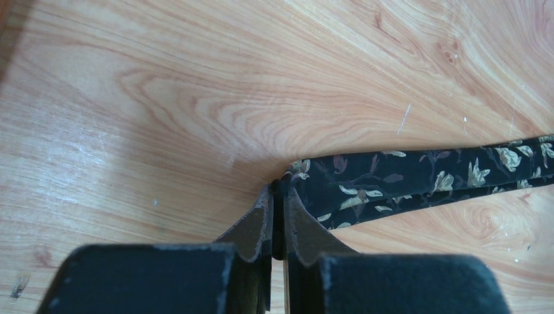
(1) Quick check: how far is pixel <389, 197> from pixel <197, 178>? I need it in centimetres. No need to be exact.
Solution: 13 cm
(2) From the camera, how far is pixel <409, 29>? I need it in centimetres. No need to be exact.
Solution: 19 cm
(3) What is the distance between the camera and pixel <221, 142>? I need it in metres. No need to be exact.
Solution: 0.14 m
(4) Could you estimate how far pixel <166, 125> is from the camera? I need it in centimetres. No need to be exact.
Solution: 13 cm
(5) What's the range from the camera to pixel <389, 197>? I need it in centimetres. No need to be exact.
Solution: 19 cm
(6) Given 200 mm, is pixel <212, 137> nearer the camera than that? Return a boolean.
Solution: true
